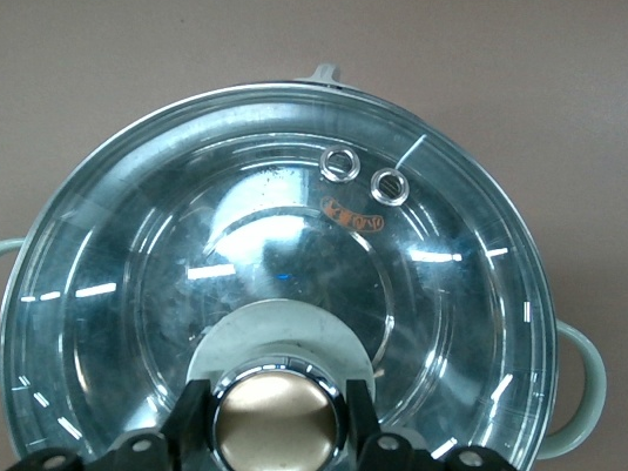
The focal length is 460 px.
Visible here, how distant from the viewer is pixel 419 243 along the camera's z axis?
0.729ft

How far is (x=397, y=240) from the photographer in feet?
0.729

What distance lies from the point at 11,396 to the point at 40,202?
6.75 inches

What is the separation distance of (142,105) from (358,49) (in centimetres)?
15.9

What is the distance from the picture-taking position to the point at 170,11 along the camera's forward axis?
31.6cm

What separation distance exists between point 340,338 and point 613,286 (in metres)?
0.279

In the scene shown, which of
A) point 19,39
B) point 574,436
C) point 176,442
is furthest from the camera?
point 19,39

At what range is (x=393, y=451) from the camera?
0.370 feet

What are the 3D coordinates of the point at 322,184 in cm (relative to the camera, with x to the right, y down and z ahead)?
(0.4, -2.4, 21.3)

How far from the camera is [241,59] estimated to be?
0.321 meters

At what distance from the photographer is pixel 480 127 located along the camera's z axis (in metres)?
0.332

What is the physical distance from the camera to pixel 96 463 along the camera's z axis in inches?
4.51

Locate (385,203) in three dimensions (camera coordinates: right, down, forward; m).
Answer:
(0.034, -0.015, 0.215)

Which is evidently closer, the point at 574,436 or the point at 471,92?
the point at 574,436

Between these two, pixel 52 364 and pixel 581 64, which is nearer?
pixel 52 364

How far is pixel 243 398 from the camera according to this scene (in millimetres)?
139

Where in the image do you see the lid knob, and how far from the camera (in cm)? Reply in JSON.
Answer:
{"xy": [279, 428], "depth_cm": 13.9}

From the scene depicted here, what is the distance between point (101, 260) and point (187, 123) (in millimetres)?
80
